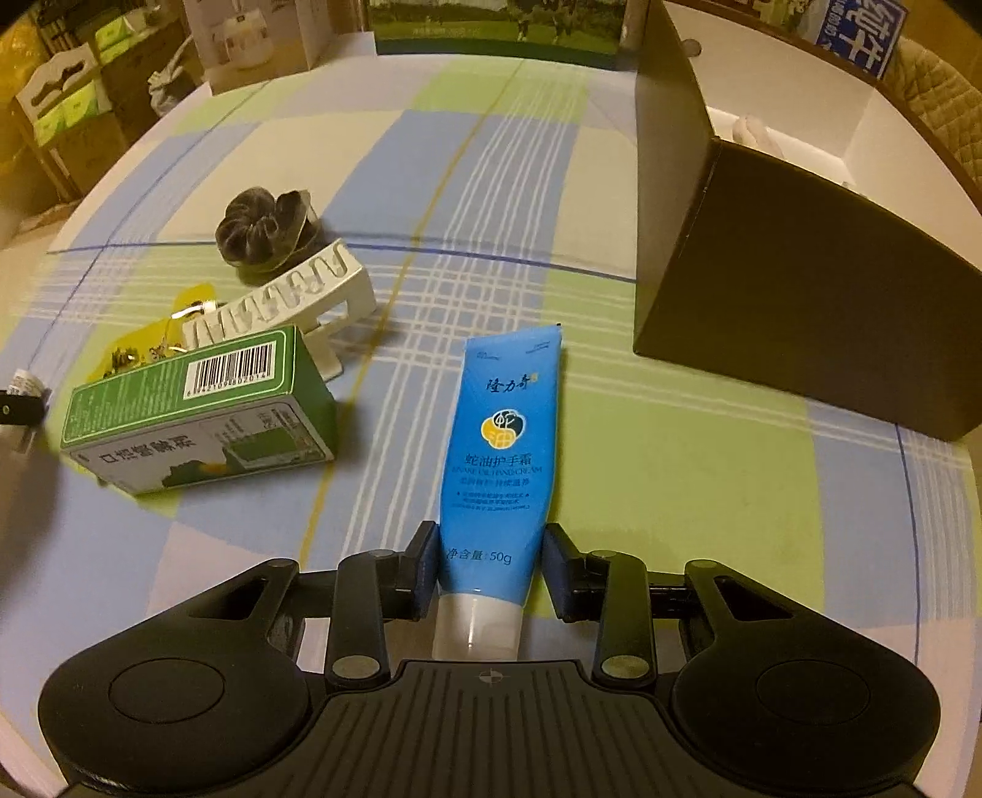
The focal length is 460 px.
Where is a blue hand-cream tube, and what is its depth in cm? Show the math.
Pixel: (496, 494)
Edge pixels: (442, 487), (551, 497)
Span in pixels = √((551 − 442)² + (497 − 487)²) = 109 px
Actual span ≈ 3.4 cm
Depth = focal length × actual span / span in pixels = 460 × 3.4 / 109 = 14.3 cm
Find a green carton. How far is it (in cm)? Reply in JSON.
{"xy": [243, 406], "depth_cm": 13.7}
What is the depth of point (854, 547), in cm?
16.3
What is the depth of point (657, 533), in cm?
17.1
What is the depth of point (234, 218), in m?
0.213
